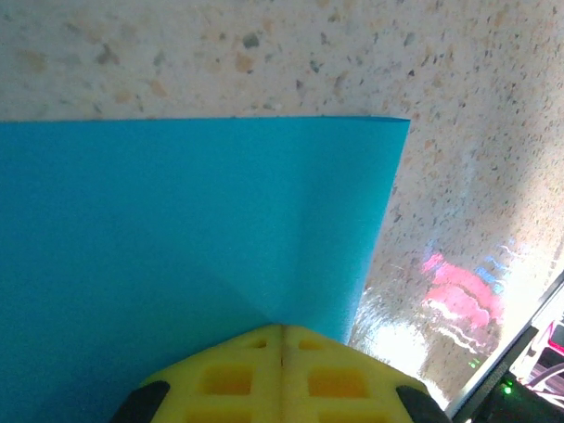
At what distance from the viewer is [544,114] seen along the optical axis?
15.9 centimetres

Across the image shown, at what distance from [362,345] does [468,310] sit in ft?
0.370

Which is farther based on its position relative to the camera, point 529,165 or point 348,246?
point 529,165

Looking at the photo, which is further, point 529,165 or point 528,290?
point 528,290

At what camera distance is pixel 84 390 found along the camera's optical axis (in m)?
0.061

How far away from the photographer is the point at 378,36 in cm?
7.4

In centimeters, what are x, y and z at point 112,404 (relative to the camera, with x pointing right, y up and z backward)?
(-3.1, -3.6, -6.6)

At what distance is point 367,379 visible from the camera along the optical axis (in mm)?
66

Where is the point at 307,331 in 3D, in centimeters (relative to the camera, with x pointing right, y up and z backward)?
(0.6, -2.8, -8.5)

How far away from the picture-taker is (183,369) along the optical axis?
0.223 feet

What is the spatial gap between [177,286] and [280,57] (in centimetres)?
4.4

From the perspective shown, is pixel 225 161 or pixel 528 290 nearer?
pixel 225 161

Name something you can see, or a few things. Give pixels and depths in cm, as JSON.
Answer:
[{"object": "paper", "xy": [166, 232], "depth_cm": 5.8}]

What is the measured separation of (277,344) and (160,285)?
3.1cm

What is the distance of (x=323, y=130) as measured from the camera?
7.2 cm

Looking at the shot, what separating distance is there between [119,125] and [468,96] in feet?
0.332

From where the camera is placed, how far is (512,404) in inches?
13.61

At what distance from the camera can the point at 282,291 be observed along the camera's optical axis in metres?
0.084
